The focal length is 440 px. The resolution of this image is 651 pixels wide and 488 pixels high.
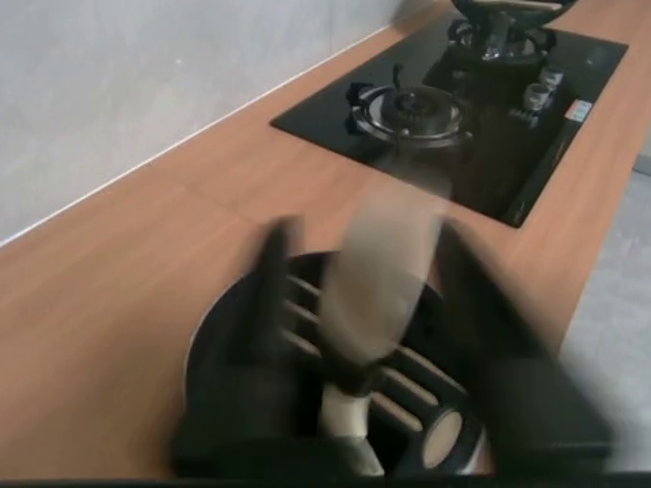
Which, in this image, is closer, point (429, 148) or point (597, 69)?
point (429, 148)

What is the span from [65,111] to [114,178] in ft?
0.375

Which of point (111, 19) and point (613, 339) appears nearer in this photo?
point (111, 19)

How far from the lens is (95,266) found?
50.1 centimetres

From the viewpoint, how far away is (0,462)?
350mm

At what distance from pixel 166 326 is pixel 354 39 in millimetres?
796

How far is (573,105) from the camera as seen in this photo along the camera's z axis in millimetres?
792

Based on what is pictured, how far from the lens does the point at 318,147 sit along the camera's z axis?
2.259ft

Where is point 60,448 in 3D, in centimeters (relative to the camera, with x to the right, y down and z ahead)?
(-22.0, 17.0, 36.0)

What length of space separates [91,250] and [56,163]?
0.404 feet

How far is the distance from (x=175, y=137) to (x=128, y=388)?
0.414 meters

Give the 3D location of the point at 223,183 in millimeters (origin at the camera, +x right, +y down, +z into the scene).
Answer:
(-143, -85, 619)

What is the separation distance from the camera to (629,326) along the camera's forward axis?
1386 mm

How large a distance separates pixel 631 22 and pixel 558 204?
83.3 centimetres

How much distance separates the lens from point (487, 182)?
2.088ft

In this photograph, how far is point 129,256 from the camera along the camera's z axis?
1.686ft

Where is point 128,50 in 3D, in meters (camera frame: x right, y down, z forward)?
(-0.250, -0.246, 0.557)

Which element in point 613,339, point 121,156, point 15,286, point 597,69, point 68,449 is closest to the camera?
point 68,449

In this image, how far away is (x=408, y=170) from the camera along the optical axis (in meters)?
0.651

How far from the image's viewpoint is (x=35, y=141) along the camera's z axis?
51.2 centimetres

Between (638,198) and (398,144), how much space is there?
5.048 feet

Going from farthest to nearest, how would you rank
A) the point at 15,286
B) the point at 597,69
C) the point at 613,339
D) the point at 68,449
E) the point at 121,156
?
the point at 613,339
the point at 597,69
the point at 121,156
the point at 15,286
the point at 68,449

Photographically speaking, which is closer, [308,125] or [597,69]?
[308,125]
